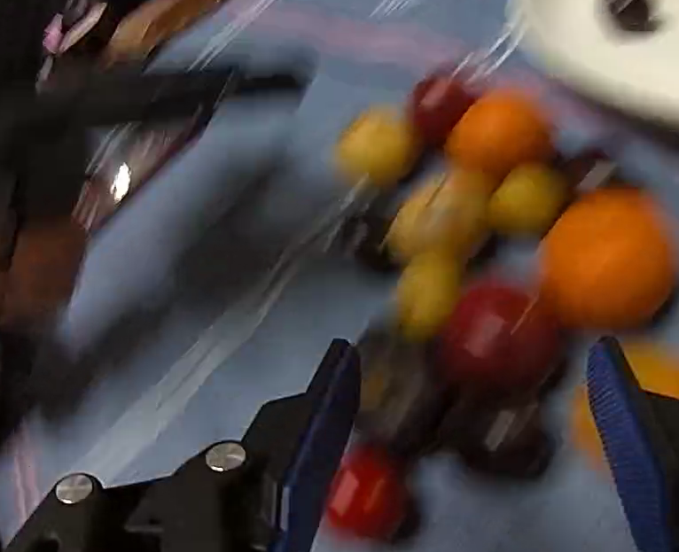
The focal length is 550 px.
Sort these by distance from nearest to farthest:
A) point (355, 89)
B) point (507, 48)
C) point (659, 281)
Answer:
point (659, 281) → point (507, 48) → point (355, 89)

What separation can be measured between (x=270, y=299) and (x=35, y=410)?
0.607 feet

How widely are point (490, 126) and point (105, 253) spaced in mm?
287

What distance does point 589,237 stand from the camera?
0.153 meters

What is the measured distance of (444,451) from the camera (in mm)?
173

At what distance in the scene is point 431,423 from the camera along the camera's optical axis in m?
0.166

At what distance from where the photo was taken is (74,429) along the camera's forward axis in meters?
0.270

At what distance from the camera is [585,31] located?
0.825 ft

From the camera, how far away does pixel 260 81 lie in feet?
0.666

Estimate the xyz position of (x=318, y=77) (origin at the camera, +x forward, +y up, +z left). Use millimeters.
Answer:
(361, 135, 18)

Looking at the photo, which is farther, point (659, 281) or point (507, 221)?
point (507, 221)

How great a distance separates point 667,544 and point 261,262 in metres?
0.235

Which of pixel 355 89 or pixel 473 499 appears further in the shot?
pixel 355 89

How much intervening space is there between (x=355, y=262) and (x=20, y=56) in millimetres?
165

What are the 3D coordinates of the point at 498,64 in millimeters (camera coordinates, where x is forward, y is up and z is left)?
(276, 117, -85)

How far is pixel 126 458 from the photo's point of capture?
0.785 feet

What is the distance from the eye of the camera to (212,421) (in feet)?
0.753

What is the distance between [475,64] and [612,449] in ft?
0.813

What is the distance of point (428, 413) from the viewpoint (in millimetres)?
166

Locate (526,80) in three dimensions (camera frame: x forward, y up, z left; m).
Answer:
(0.258, 0.102, -0.095)

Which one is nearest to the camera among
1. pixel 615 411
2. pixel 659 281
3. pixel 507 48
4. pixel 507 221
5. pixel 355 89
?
pixel 615 411

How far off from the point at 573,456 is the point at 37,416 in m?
0.298

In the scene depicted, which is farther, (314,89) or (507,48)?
(314,89)
